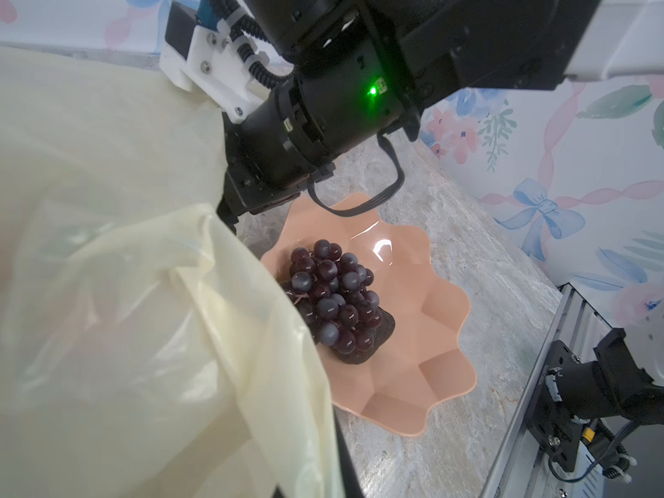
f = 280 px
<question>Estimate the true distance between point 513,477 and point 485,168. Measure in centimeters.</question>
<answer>57.8 cm</answer>
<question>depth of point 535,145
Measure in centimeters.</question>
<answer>60.7 cm</answer>
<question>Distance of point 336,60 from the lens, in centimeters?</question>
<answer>15.4 cm</answer>
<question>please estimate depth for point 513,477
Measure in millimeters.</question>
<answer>325 mm</answer>
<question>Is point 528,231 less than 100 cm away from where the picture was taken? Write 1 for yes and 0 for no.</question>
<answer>1</answer>
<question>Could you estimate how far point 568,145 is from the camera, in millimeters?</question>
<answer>571 mm</answer>
